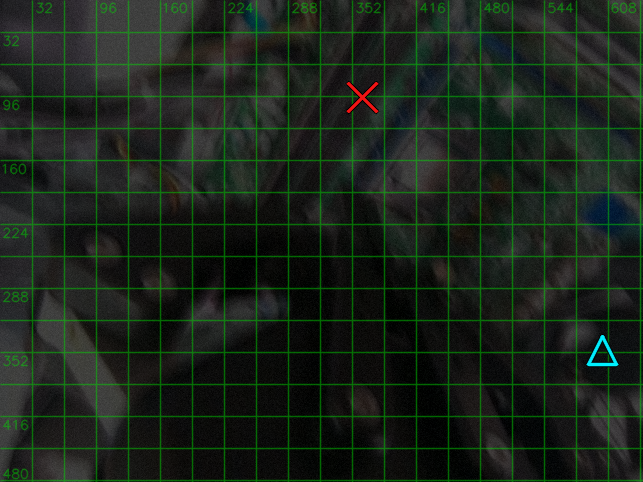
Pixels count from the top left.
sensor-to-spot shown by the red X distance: 0.22 m
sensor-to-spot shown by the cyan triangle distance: 0.19 m
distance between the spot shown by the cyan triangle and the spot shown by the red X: 0.18 m
